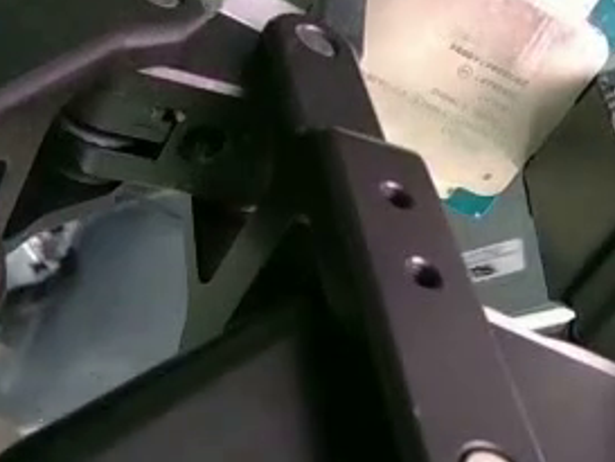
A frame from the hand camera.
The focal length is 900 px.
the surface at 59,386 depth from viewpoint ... 35.4 centimetres
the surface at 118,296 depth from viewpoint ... 39.2 centimetres
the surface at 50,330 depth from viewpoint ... 39.2 centimetres
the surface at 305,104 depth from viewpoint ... 9.7 centimetres
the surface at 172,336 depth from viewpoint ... 35.1 centimetres
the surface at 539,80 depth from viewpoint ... 14.4 centimetres
